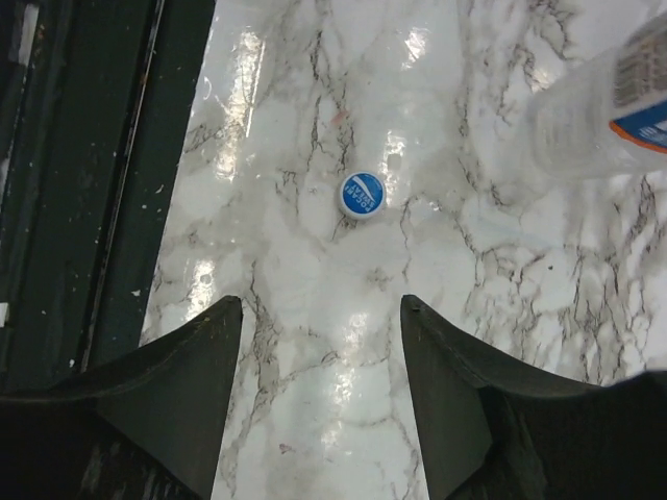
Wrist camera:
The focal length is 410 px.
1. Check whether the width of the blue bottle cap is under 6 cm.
yes
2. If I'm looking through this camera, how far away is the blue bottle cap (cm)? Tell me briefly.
24.8 cm from the camera.
